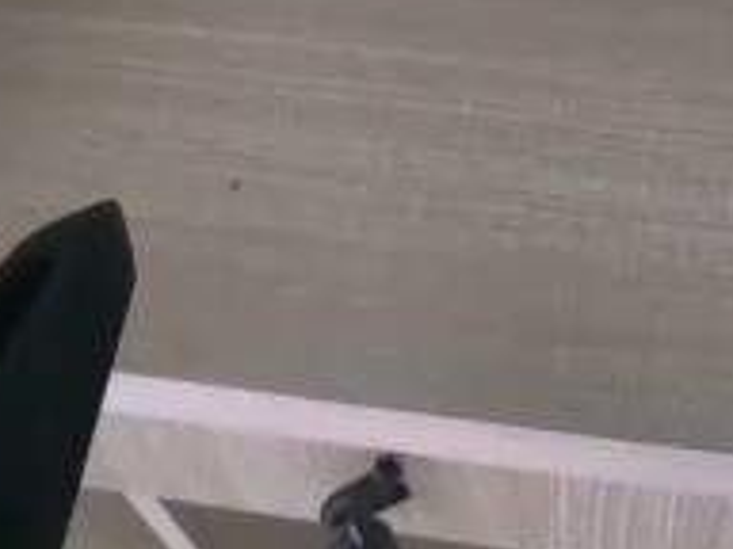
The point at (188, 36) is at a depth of 43.7 centimeters.
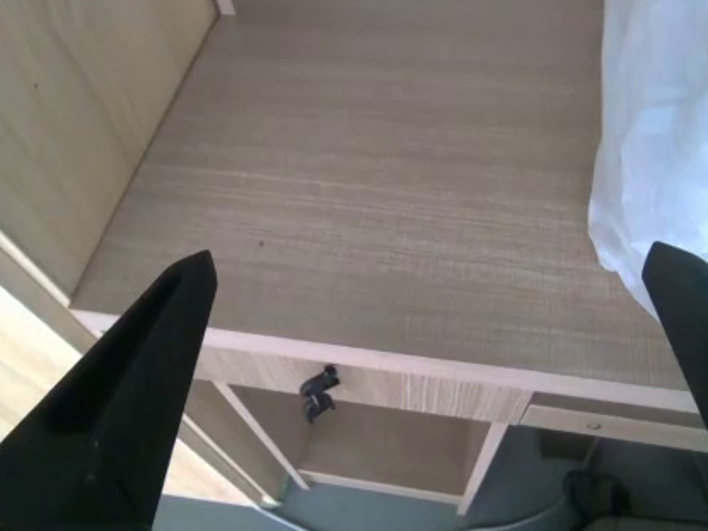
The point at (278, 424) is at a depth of 74.7 centimeters.
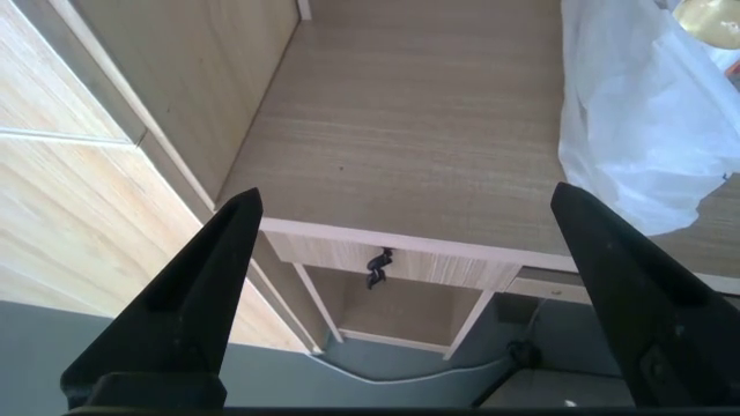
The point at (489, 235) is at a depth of 35.5 centimeters.
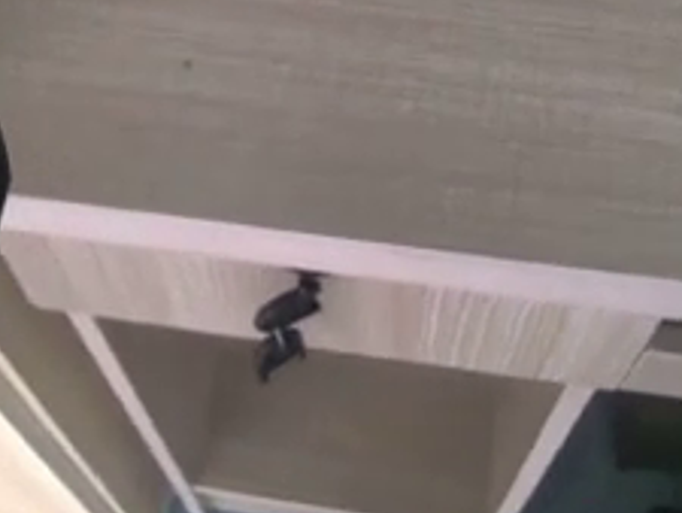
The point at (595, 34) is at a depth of 40.4 centimeters.
